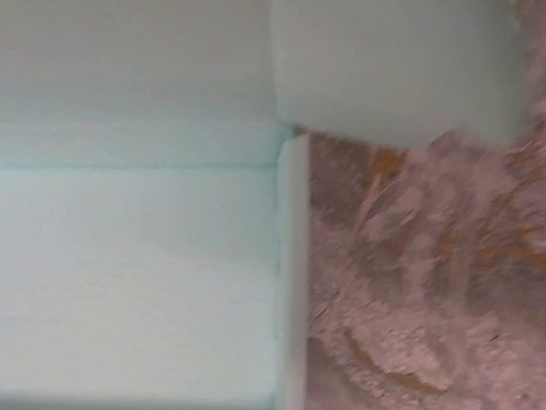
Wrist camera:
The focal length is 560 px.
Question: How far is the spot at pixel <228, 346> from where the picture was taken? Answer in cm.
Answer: 19.7

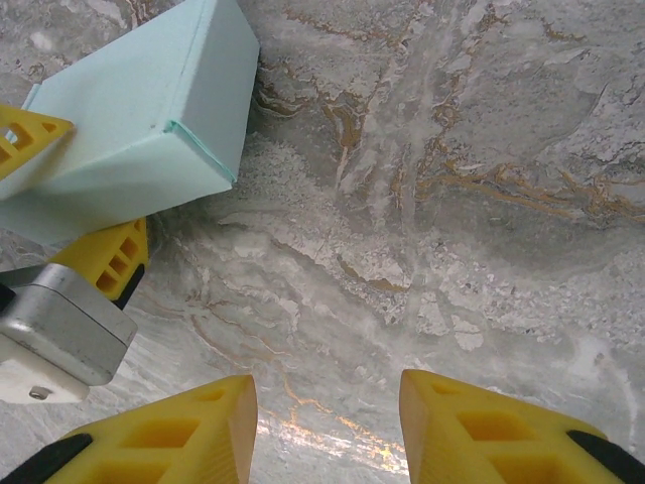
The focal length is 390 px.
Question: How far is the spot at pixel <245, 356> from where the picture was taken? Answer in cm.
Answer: 22.6

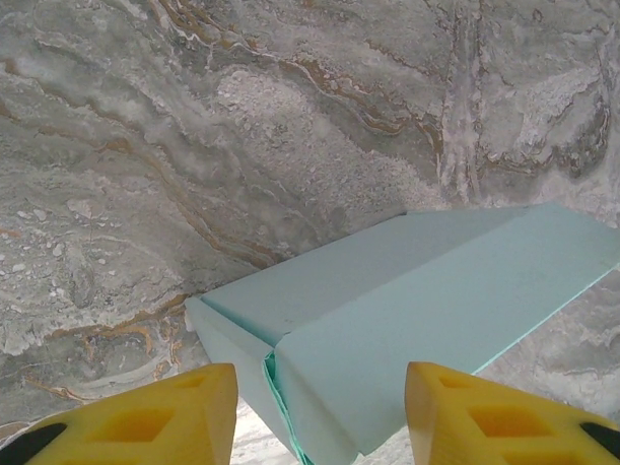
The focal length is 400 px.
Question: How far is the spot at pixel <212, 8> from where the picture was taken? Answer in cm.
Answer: 21.2

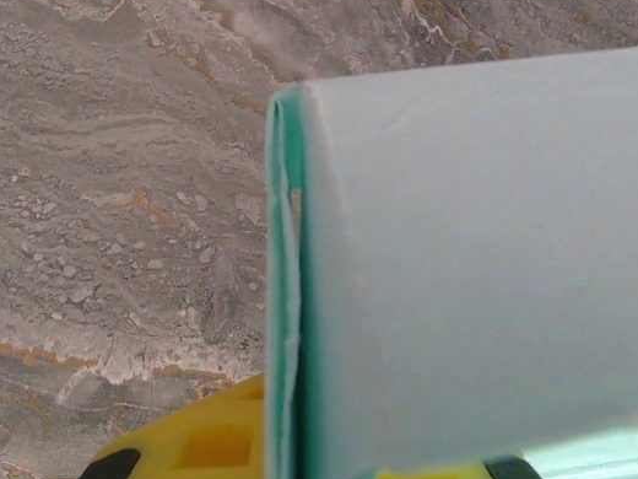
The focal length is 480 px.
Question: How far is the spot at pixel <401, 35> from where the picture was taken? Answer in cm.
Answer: 18.2

